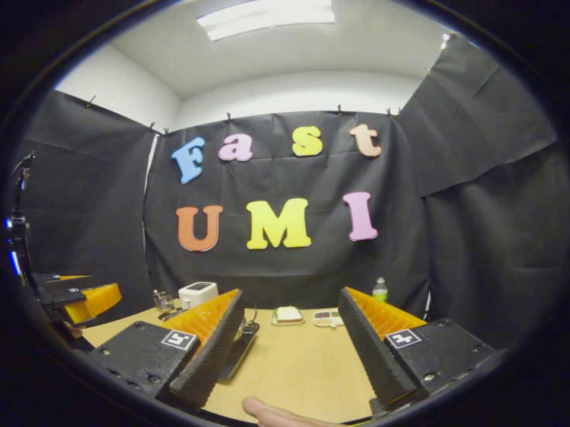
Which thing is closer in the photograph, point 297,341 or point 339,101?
point 297,341

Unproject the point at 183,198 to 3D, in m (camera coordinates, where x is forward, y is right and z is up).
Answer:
(1.131, -0.667, 0.111)

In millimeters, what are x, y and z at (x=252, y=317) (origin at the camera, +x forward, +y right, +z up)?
(763, -154, -552)

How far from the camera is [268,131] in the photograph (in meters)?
1.255

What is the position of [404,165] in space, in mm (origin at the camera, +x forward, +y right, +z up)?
(1023, 763, 354)

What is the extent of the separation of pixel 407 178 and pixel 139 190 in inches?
71.10

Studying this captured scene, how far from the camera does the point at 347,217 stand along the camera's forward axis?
3.407 feet

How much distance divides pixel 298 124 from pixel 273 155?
1.168ft

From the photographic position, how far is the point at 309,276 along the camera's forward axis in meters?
0.991

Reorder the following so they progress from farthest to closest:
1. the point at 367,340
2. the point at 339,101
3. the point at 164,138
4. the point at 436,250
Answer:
the point at 339,101 → the point at 164,138 → the point at 436,250 → the point at 367,340

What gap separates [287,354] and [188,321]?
560 mm

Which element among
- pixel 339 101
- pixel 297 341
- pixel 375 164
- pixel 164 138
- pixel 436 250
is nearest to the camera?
pixel 297 341

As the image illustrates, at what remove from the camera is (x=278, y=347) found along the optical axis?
1.625 feet

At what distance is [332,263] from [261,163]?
81.8 centimetres

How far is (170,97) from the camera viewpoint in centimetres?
166.5

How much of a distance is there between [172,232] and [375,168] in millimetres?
1362

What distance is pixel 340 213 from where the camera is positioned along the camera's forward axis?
1.056 meters

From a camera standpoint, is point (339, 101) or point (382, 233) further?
point (339, 101)

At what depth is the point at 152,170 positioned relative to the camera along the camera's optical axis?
1172 millimetres

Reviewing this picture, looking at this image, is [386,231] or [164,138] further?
[164,138]

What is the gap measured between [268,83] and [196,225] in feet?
6.427

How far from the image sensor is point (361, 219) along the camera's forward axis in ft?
3.317

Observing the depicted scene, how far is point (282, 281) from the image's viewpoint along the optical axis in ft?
3.275
